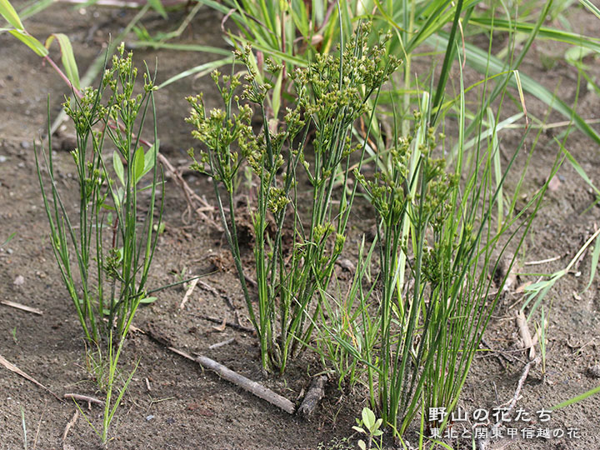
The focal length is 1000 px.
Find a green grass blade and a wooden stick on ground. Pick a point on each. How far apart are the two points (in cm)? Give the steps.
Green grass blade: at (66, 57), depth: about 83.2 cm
Wooden stick on ground: at (231, 376), depth: about 80.1 cm
Offset in the image plane: about 29.6 cm
Depth offset = 83.2 - 80.1 = 3.1 cm
Distance = sqrt(offset in the image plane^2 + depth offset^2) = sqrt(29.6^2 + 3.1^2) = 29.8 cm
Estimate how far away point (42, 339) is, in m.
0.83
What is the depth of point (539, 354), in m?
0.83
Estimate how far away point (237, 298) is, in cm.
88.6
